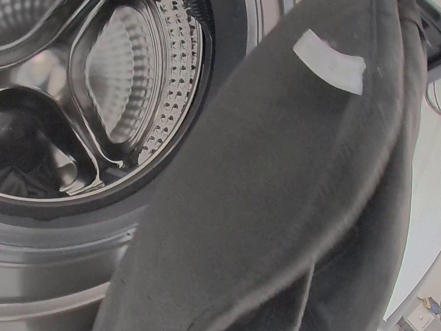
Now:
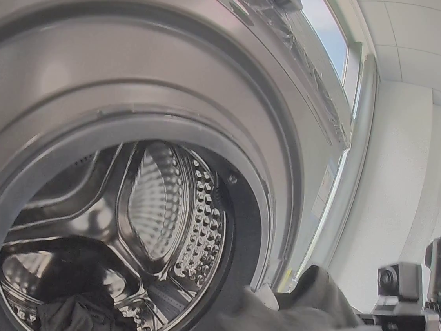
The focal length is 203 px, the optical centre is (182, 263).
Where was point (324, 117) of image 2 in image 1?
out of view
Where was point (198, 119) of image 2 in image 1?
out of view
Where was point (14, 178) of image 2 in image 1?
moved
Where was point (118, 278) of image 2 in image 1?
[68, 160]
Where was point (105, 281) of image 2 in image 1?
[53, 163]
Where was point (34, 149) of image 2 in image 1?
moved
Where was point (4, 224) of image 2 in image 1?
moved
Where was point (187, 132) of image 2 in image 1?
out of view
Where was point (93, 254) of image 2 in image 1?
[39, 120]
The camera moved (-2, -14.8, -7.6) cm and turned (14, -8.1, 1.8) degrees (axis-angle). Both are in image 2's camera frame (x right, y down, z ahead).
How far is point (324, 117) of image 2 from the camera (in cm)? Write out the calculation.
Match in image 1: out of view, so can't triangulate
Depth ≈ 19.6 cm
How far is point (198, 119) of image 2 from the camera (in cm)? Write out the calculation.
Match in image 1: out of view, so can't triangulate
Depth ≈ 12.5 cm
